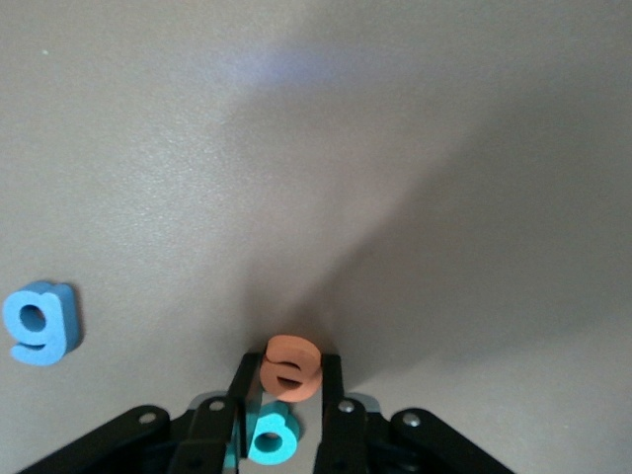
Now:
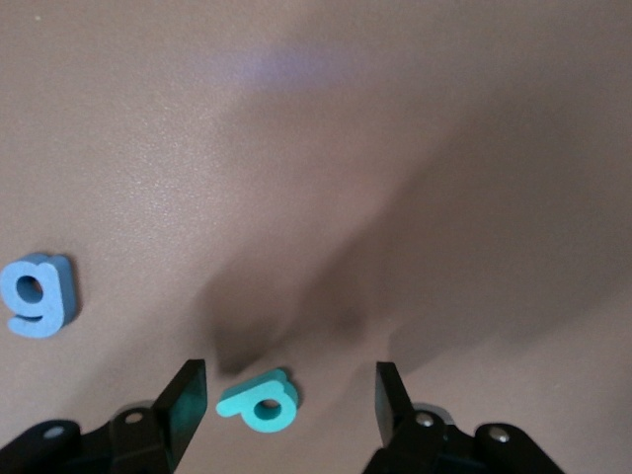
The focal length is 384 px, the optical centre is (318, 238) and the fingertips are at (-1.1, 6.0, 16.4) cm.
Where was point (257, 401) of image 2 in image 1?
[258, 433]
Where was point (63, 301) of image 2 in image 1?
[65, 330]
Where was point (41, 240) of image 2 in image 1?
[45, 268]
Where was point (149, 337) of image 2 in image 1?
[151, 364]
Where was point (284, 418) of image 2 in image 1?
[285, 450]
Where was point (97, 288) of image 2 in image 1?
[100, 316]
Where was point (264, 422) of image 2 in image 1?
[265, 454]
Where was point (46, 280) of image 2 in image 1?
[49, 310]
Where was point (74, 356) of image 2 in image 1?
[76, 383]
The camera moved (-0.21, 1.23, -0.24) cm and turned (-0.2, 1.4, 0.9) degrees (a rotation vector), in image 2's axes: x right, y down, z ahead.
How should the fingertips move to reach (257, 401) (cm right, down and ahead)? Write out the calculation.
Match in image 1: (258, 433)
Lens distortion: small
With the camera's turn undone = (258, 433) rotated by (0.2, -1.4, -0.9) degrees = (252, 433)
Disparity in y = 433 − 401 = 32 px
Pixels from centre = 433 − 238 = 195 px
Depth = (focal length × move down − pixels from centre × move ahead) ÷ disparity = (384 × 1.23 − 195 × (-0.24)) ÷ 32 = (472.32 − (-46.8)) ÷ 32 = 519.12 ÷ 32 = 16.2 cm
Right of the camera = (x − centre x) × depth ÷ focal length = (257 − 318) × 16.2 ÷ 384 = -2.6 cm
Down from the camera = (y − centre y) × depth ÷ focal length = (401 − 238) × 16.2 ÷ 384 = 6.9 cm
From the fingertips = (right, down, depth) − fingertips = (-2.6, 6.9, 16.2) − (-1.1, 6.0, 16.4) = (-1.5, 0.9, -0.2) cm
If I closed now, would that point be between the fingertips? yes
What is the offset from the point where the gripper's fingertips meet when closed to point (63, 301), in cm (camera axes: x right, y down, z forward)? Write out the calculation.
Match in image 1: (65, 330)
Lens distortion: small
With the camera's turn undone = (65, 330) rotated by (0.2, -1.4, -0.9) degrees = (53, 334)
Disparity in y = 334 − 301 = 33 px
Pixels from centre = 334 − 238 = 96 px
Depth = (focal length × move down − pixels from centre × move ahead) ÷ disparity = (384 × 1.23 − 96 × (-0.24)) ÷ 33 = (472.32 − (-23.04)) ÷ 33 = 495.36 ÷ 33 = 15.0 cm
Right of the camera = (x − centre x) × depth ÷ focal length = (63 − 318) × 15.0 ÷ 384 = -10.0 cm
Down from the camera = (y − centre y) × depth ÷ focal length = (301 − 238) × 15.0 ÷ 384 = 2.5 cm
From the fingertips = (right, down, depth) − fingertips = (-10.0, 2.5, 15.0) − (-1.1, 6.0, 16.4) = (-8.9, -3.5, -1.4) cm
If I closed now, would that point be between the fingertips? no
